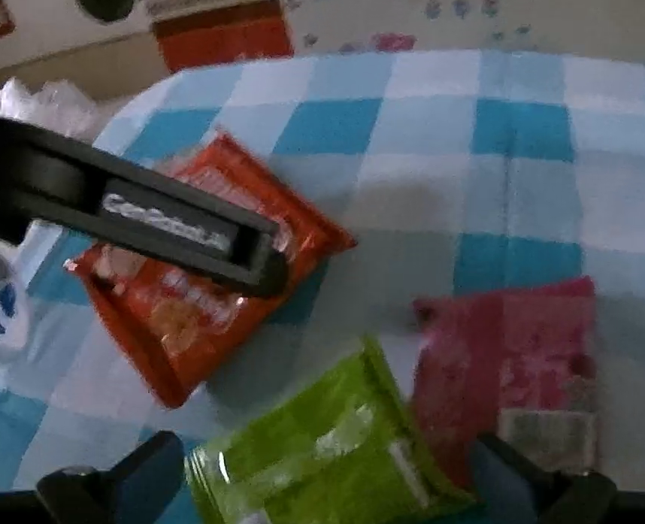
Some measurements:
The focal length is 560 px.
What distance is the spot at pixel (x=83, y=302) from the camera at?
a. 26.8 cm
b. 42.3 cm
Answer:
a.
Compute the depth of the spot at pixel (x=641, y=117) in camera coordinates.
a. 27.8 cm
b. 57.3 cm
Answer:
a.
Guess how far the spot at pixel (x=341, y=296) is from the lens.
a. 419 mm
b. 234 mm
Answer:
b.
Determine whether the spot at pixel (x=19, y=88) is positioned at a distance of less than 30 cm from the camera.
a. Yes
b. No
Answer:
b.
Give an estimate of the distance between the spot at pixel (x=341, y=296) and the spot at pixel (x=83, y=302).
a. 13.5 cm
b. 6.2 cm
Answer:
a.
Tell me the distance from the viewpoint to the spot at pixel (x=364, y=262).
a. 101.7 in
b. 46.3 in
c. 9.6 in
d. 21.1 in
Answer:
c.
